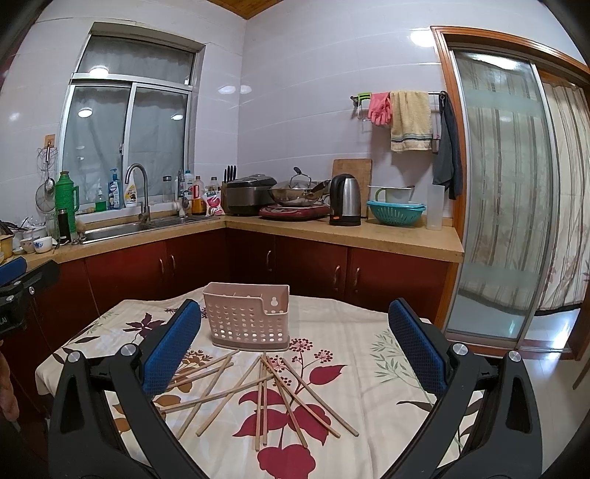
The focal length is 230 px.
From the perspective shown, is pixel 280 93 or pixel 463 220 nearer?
pixel 463 220

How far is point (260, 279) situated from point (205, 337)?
0.64m

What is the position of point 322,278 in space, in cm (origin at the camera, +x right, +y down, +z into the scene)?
(10.9, 16.6, 90.8)

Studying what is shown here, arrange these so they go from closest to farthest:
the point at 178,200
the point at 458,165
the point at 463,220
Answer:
the point at 458,165 → the point at 463,220 → the point at 178,200

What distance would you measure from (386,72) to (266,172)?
116.2 cm

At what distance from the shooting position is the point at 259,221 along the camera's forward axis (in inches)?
44.72

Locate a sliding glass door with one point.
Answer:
(508, 192)

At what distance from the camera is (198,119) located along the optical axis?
151.4cm

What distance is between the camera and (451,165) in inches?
34.81

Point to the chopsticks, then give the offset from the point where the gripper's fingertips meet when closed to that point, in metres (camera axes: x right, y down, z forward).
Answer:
(262, 394), offset (-0.061, 0.253, 0.214)

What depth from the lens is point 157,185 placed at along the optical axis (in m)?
1.50

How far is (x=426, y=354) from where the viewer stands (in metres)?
0.07

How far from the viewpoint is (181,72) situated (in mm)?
1436

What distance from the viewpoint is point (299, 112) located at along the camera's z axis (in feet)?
4.79

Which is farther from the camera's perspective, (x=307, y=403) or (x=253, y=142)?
(x=253, y=142)

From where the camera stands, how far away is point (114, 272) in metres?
0.73

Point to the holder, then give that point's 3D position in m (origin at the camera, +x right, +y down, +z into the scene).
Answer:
[247,314], at (-0.101, 0.161, 0.450)

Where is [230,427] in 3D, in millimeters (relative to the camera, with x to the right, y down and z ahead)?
(-106, 309, 261)

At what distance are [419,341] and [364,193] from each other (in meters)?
1.26

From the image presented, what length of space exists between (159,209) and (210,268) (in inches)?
25.27
